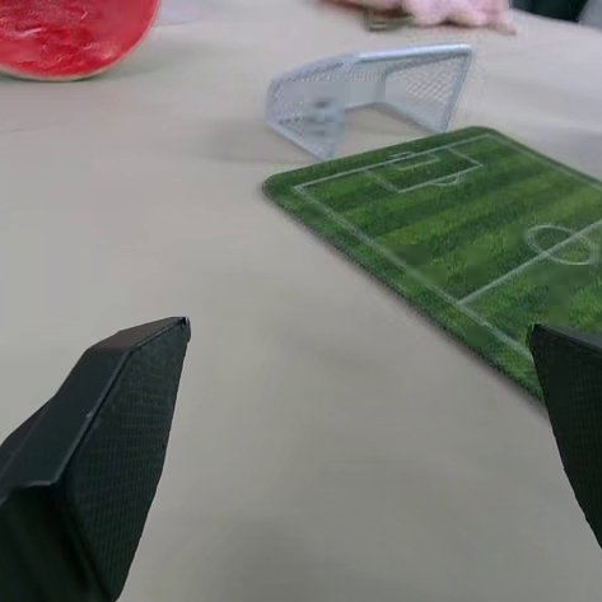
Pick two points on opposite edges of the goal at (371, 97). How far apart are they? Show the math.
Actual size ~ 12.5 cm
Opposite edges: (267, 122), (466, 76)
Apparent size = sqrt((466 - 267)**2 + (122 - 76)**2) = 204 px
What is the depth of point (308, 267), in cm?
19.9
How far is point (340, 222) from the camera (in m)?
0.23
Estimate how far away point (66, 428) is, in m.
0.06
